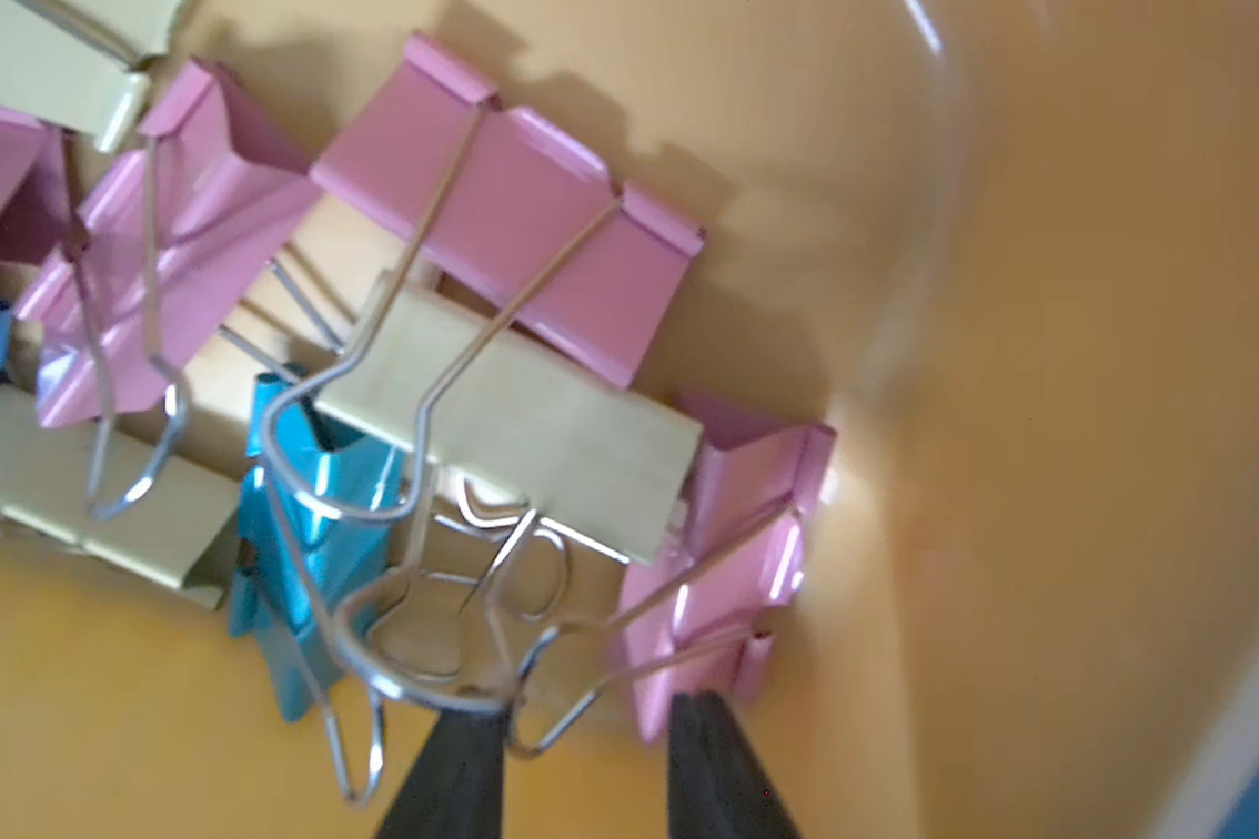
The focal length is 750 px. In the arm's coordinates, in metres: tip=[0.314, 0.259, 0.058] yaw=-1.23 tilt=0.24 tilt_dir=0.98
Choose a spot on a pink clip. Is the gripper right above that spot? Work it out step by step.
Pink clip: pixel (726, 536)
Spot straight below the gripper: (606, 545)
Error right in the image ≈ 0.020 m
Error up in the image ≈ 0.011 m
Image right, in the arm's axes = (cos(yaw), sin(yaw)) = (cos(-1.23), sin(-1.23)) = (0.334, -0.942)
Image up, in the arm's axes = (-sin(yaw), cos(yaw)) = (0.942, 0.334)
Move = error right × image right + error up × image up = 0.020 × (0.334, -0.942) + 0.011 × (0.942, 0.334) = (0.017, -0.015) m
New position = tip + move = (0.314, 0.259) + (0.017, -0.015) = (0.331, 0.244) m
Distance to move = √(0.017² + (-0.015)²) = 0.023 m
Lined up (within 0.02 m)? 0.023 ≥ 0.02, so no
